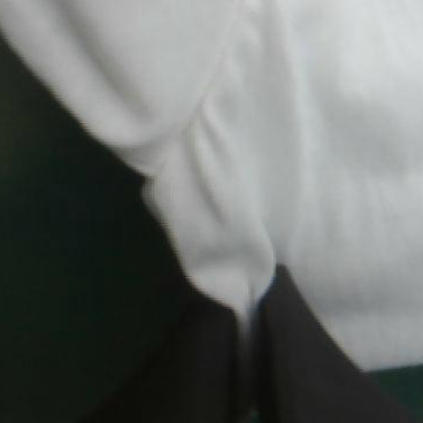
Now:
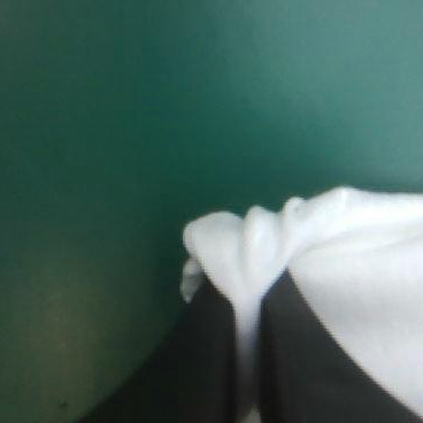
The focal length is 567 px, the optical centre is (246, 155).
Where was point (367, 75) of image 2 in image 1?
out of view
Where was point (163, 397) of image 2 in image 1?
on the gripper
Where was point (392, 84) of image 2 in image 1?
out of view
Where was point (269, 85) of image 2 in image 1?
out of view
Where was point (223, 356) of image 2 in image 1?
on the gripper
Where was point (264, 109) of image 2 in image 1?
out of view
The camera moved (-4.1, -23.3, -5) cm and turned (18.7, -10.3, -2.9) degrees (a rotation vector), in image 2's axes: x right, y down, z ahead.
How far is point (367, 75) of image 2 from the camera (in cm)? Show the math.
Match in image 1: out of view, so can't triangulate
Depth by eye ≈ 15.7 cm
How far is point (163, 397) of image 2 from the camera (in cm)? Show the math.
Match in image 1: it moves with the camera, so can't triangulate
Depth by eye ≈ 7.1 cm
